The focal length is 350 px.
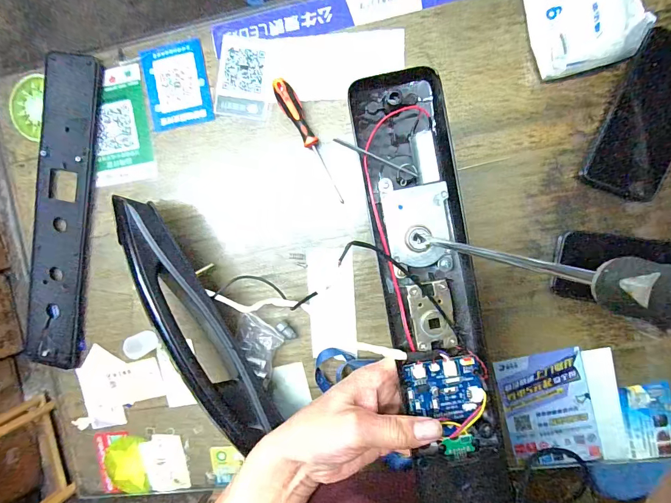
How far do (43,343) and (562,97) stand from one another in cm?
73.3

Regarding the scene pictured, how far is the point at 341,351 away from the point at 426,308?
0.606ft

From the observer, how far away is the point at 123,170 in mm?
462

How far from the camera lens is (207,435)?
1.546ft

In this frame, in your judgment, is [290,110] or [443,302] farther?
[290,110]

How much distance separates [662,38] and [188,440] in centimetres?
73.7

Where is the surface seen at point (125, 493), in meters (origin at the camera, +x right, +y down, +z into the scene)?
(-0.298, 0.343, 0.490)

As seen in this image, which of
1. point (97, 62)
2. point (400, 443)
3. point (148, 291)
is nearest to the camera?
point (400, 443)

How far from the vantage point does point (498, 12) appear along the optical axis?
0.391 meters

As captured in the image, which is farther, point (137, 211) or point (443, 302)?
point (137, 211)

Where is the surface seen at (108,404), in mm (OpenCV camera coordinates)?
(-319, 214, 485)

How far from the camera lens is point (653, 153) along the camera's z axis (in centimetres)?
36.3

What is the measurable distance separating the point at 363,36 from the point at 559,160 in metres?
0.269

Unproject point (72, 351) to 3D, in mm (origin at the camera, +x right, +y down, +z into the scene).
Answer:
(-367, 140, 483)

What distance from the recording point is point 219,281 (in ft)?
1.460

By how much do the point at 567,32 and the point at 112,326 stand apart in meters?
0.646

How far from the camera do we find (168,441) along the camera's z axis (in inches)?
18.82

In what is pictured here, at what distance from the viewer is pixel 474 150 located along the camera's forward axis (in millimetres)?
398

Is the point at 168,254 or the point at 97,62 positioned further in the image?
the point at 97,62

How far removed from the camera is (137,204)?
0.390 m

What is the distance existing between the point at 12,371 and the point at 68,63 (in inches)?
62.00

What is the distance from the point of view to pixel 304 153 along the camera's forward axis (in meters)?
0.417

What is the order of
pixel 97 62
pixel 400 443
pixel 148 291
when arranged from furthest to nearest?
pixel 97 62, pixel 148 291, pixel 400 443
